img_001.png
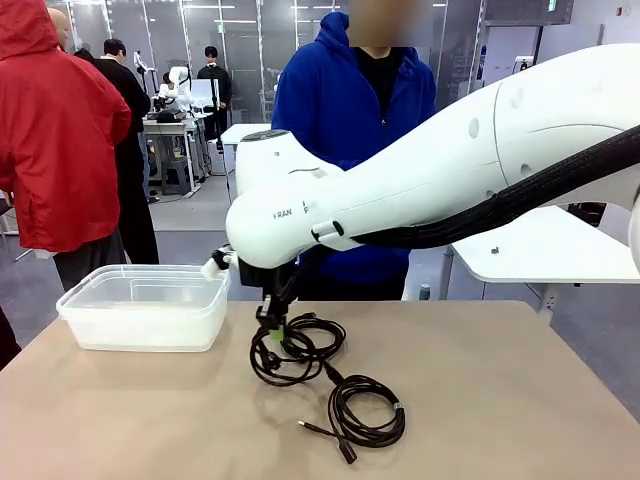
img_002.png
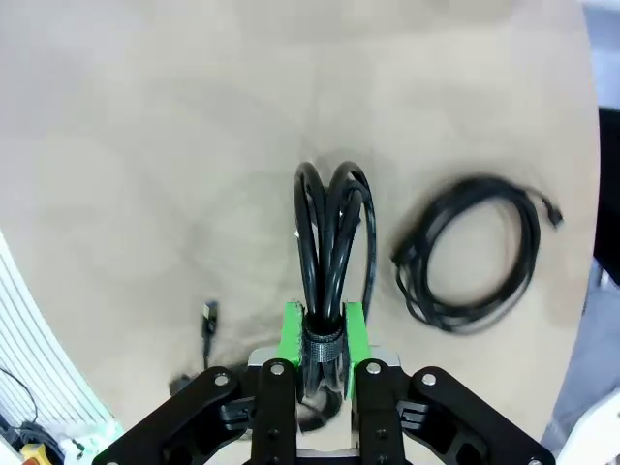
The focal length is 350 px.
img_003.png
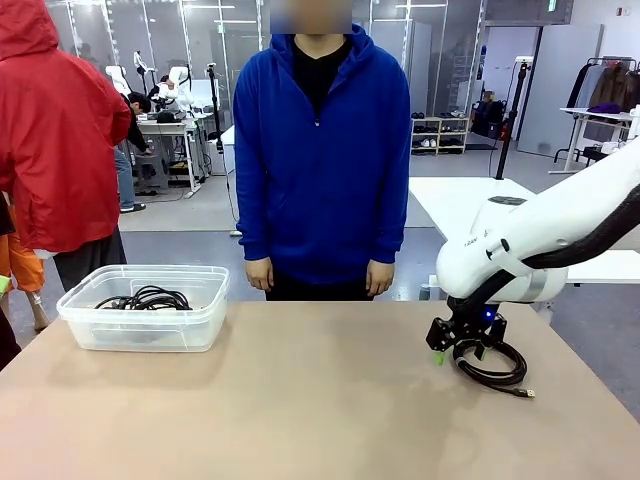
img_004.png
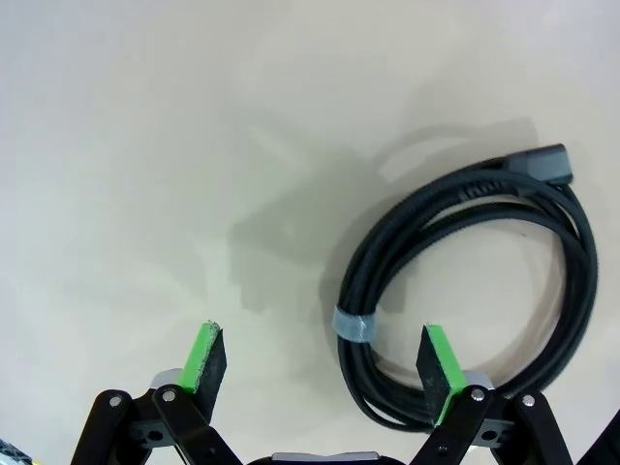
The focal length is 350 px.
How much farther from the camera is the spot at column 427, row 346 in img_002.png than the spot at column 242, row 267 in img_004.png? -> 167 millimeters
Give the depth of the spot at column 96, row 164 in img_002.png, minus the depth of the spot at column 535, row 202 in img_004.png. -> 98 millimeters
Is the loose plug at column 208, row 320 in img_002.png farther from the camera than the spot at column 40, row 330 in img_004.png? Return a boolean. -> true
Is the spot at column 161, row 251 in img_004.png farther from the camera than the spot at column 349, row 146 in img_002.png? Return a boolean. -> false
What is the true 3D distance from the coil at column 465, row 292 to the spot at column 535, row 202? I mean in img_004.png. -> approx. 53 millimeters
